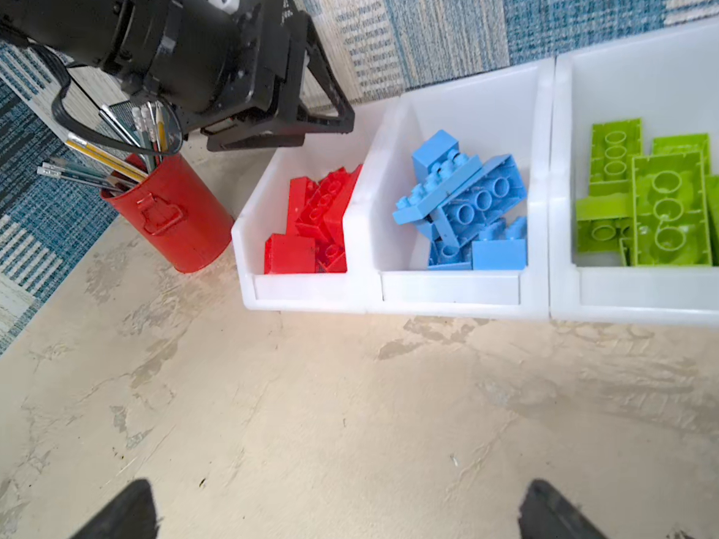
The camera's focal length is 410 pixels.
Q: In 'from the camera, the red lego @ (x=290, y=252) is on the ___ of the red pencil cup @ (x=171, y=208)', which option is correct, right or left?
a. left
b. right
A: b
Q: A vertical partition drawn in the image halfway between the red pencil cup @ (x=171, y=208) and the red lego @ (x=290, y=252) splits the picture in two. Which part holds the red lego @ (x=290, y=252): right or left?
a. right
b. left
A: a
